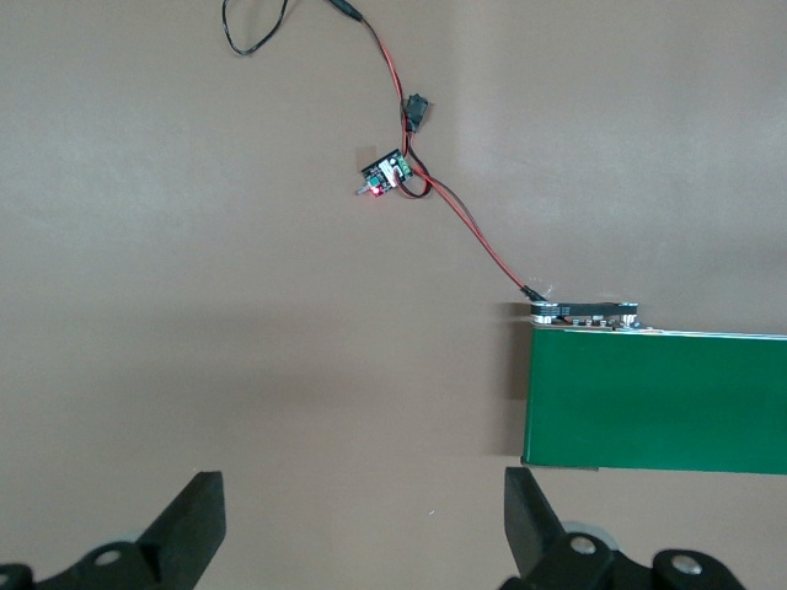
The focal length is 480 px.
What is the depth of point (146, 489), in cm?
60.5
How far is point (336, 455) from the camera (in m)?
0.59
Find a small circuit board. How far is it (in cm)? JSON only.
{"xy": [384, 175], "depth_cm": 54.0}
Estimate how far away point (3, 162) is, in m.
0.56
